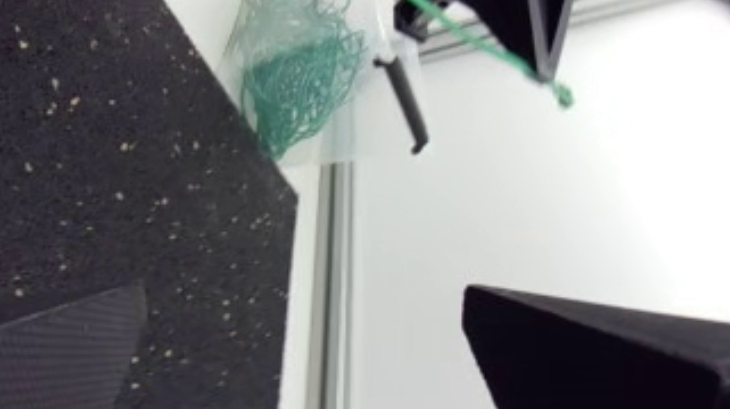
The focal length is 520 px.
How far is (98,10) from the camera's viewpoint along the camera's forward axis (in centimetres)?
30.8

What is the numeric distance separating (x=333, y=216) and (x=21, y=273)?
485 millimetres

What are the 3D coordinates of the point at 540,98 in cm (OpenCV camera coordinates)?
(26.7, -15.5, 74.1)

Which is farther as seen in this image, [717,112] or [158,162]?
[717,112]

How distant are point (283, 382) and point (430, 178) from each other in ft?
1.186

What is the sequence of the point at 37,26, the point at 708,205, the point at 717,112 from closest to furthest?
1. the point at 37,26
2. the point at 708,205
3. the point at 717,112

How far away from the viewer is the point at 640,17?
2.517ft

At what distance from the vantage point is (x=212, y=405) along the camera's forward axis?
1.140 ft

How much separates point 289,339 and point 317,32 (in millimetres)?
309

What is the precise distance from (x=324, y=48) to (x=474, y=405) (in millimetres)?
390

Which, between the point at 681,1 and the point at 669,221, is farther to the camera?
the point at 681,1

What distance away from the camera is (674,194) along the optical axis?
1.855 ft

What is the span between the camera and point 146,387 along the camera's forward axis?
287 millimetres

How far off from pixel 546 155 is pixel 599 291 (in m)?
0.215

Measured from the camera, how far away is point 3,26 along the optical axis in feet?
0.729

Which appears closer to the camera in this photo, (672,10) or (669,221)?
(669,221)

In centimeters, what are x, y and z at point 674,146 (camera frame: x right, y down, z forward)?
(41.8, -6.8, 60.4)

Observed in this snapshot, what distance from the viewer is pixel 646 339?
5.5cm

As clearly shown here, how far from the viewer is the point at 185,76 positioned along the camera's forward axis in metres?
0.409

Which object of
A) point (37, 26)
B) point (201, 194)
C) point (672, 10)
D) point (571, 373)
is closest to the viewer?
point (571, 373)

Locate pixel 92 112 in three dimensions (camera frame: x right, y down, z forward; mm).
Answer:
(-171, -56, 289)

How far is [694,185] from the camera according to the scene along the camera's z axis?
56.0 centimetres

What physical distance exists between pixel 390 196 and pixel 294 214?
19.3cm
